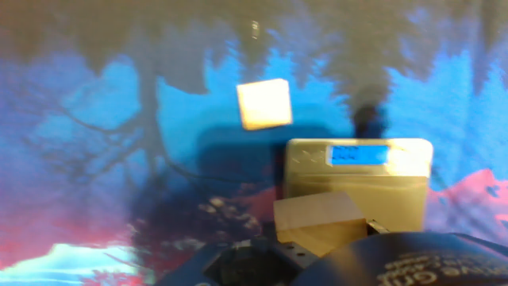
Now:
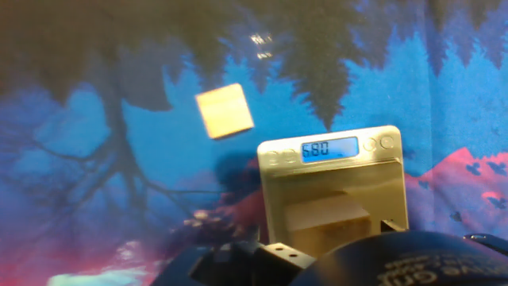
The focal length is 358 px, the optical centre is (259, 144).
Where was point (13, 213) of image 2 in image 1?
[28, 176]
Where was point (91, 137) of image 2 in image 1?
[120, 110]
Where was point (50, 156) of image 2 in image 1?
[74, 124]
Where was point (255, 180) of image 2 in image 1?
[278, 175]
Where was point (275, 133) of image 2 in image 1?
[307, 131]
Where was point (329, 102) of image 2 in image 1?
[366, 108]
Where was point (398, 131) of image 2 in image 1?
[430, 145]
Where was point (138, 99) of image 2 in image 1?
[173, 78]
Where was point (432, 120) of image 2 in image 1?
[463, 139]
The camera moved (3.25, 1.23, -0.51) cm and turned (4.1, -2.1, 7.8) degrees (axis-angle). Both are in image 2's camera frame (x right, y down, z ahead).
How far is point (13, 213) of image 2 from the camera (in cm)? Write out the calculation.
Same point in image 1: (28, 176)
Lens distortion: small
With the camera's turn undone = (28, 176) rotated by (-4.1, 2.1, -7.8) degrees = (52, 231)
Disparity in x = 52 - 13 = 39 px
Pixels from centre = 52 - 259 = -207 px
Depth = (focal length · move right - pixels from centre · move ahead) / disparity = (358 · 3.25 - (-207) · (-0.51)) / 39 = (1163.5 - 105.57) / 39 = 1057.93 / 39 = 27.1 cm
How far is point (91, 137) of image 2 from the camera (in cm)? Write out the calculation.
Same point in image 1: (120, 110)
Lens distortion: small
With the camera's turn undone = (120, 110) rotated by (-4.1, 2.1, -7.8) degrees = (134, 154)
Disparity in x = 134 - 91 = 43 px
Pixels from centre = 134 - 259 = -125 px
Depth = (focal length · move right - pixels from centre · move ahead) / disparity = (358 · 3.25 - (-125) · (-0.51)) / 43 = (1163.5 - 63.75) / 43 = 1099.75 / 43 = 25.6 cm
